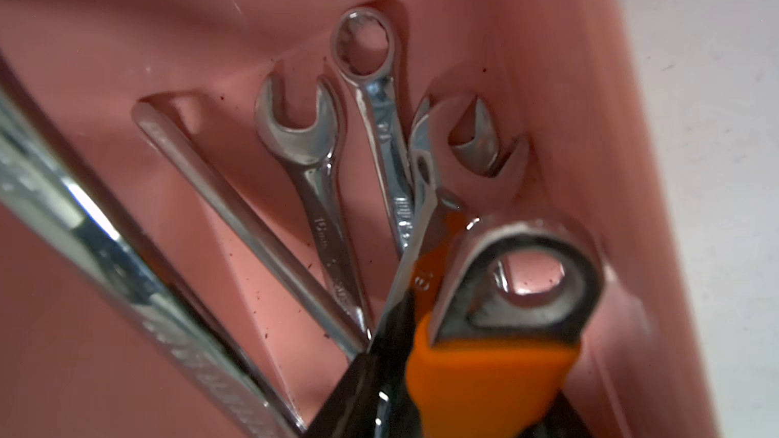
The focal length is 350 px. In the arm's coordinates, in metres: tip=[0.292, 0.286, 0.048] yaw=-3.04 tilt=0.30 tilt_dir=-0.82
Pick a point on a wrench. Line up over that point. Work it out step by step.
Wrench: pixel (489, 366)
Spot straight below the gripper: (440, 373)
Offset right in the picture ≈ 0.014 m
Offset up in the picture ≈ 0.026 m
Picture right, in the arm's axes = (cos(yaw), sin(yaw)) = (cos(-3.04), sin(-3.04)) = (-0.995, -0.101)
Picture up, in the arm's axes = (-sin(yaw), cos(yaw)) = (0.101, -0.995)
Move = offset right × picture right + offset up × picture up = 0.014 × (-0.995, -0.101) + 0.026 × (0.101, -0.995) = (-0.011, -0.027) m
Target = tip + move = (0.292, 0.286) + (-0.011, -0.027) = (0.281, 0.259) m
Distance to move = √((-0.011)² + (-0.027)²) = 0.029 m
Already lined up (within 0.02 m)? 0.029 ≥ 0.02, so no
